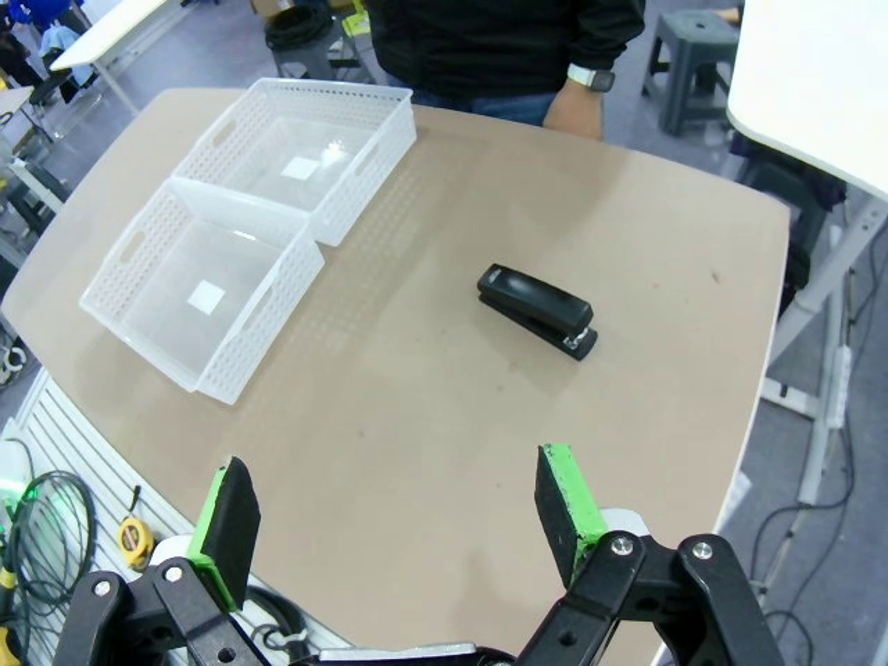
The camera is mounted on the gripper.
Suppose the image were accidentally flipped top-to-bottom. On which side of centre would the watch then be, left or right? Right.
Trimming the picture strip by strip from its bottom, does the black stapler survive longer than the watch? No.
